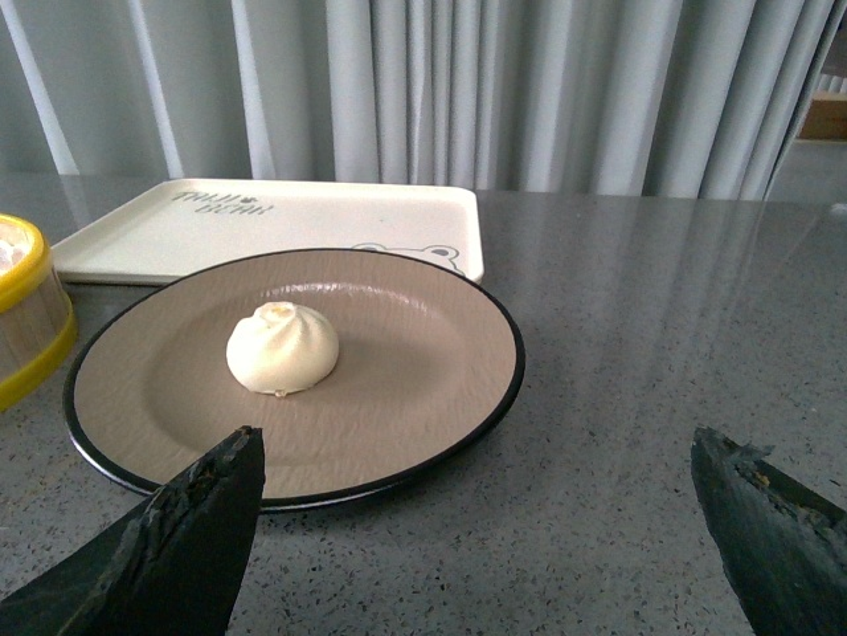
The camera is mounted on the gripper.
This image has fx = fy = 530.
Want the yellow-rimmed wooden steamer basket at pixel (36, 312) farther from the image centre? Push it from which side, left or right?
=> Right
Suppose the image is mirrored across its vertical midline. Is the yellow-rimmed wooden steamer basket at pixel (36, 312) then right or left of centre?
=> Right
